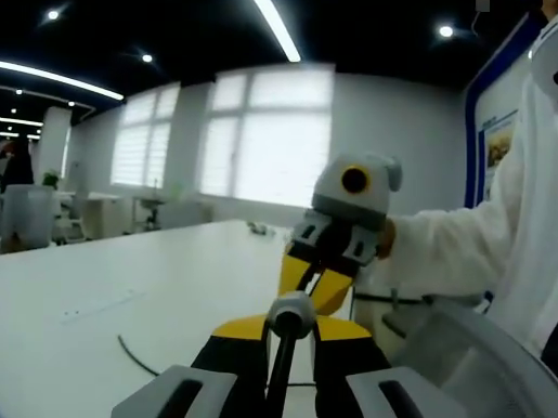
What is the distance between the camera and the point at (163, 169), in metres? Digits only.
3.07
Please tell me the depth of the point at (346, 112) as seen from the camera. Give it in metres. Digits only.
2.29
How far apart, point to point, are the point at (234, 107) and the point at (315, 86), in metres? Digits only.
1.05
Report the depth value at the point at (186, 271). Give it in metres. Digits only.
0.79
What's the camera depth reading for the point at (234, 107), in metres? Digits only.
2.70
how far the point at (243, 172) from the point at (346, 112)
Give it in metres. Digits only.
1.38
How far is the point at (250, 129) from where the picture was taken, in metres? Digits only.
2.65
